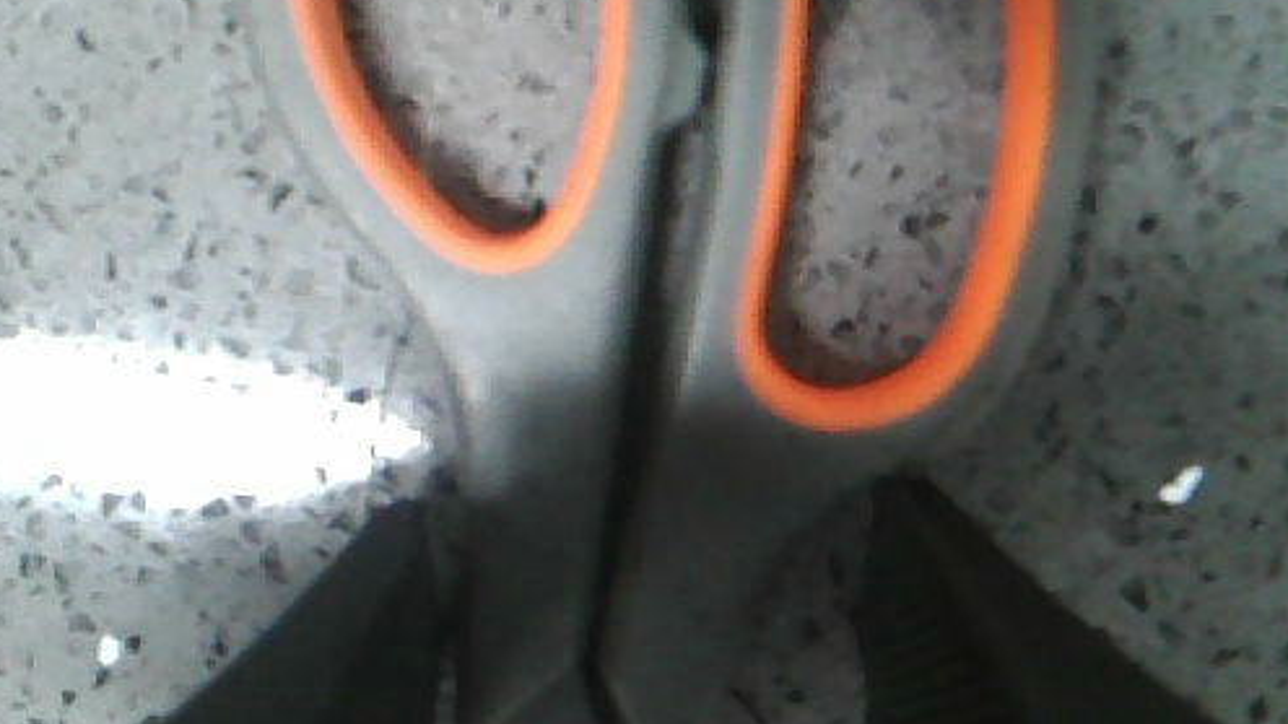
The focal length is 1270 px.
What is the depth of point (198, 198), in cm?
12.7
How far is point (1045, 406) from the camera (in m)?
0.126
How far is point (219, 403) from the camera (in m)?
0.128
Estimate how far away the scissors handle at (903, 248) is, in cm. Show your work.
True size: about 3.4 cm
Opposite edges: (702, 219), (1057, 271)
Size in the image = sqrt((1057 - 702)^2 + (271 - 219)^2) = 359 px
Depth = focal length * true size / size in the image = 1270 * 3.4 / 359 = 12.0 cm
